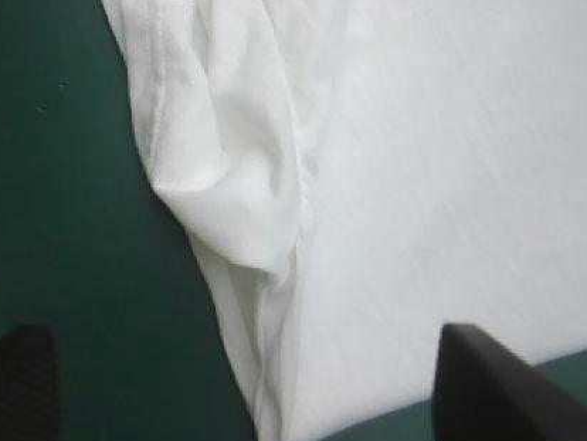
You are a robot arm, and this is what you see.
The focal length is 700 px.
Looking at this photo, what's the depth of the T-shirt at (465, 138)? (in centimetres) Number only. 31.3
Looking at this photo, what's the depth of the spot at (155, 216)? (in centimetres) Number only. 29.2
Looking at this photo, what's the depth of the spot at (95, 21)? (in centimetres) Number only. 29.7
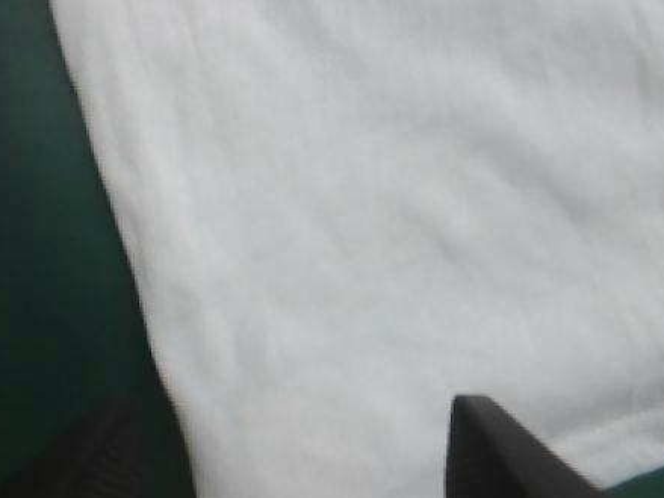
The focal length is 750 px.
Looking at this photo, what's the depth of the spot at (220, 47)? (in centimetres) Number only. 17.4
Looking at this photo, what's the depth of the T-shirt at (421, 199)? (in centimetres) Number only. 19.4
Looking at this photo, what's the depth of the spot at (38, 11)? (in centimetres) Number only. 16.1
